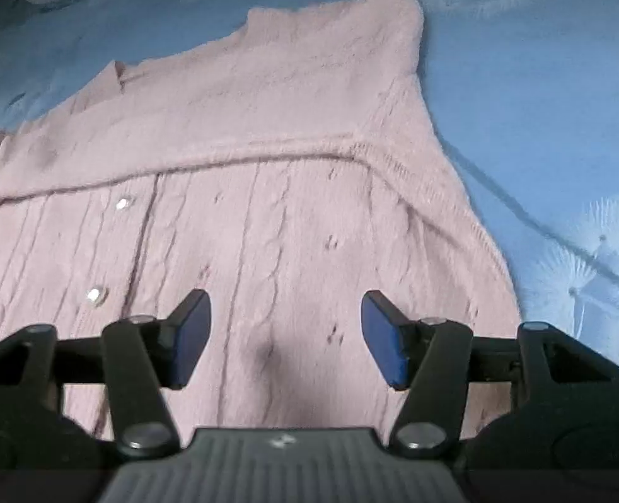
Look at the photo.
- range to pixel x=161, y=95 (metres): 0.36
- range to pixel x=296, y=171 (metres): 0.26
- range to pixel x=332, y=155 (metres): 0.26
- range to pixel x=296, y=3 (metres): 0.42
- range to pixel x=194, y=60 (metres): 0.40
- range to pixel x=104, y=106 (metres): 0.38
